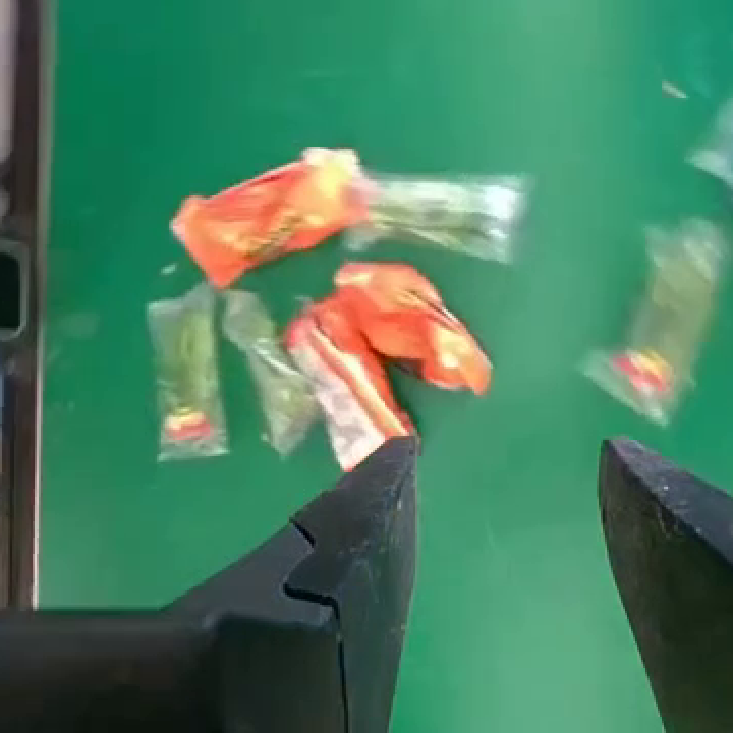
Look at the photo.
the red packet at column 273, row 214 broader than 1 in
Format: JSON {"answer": true}
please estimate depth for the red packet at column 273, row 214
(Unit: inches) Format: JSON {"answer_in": 11}
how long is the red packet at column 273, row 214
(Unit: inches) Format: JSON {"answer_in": 3}
